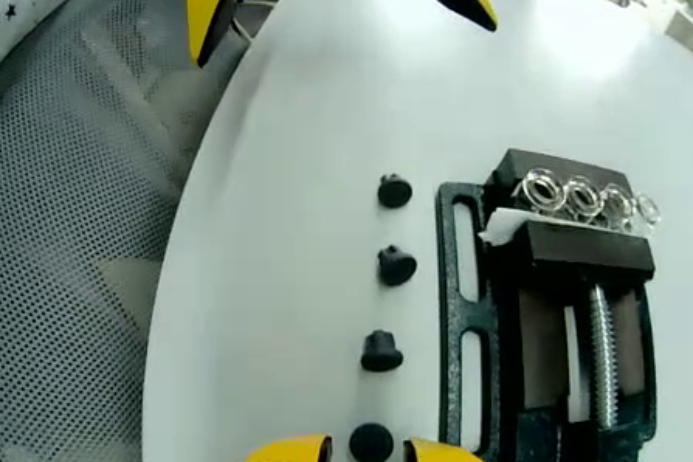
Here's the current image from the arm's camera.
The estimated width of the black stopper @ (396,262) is 18 millimetres.
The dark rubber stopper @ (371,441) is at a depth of 126 millimetres.
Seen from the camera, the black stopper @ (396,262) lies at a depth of 152 millimetres.
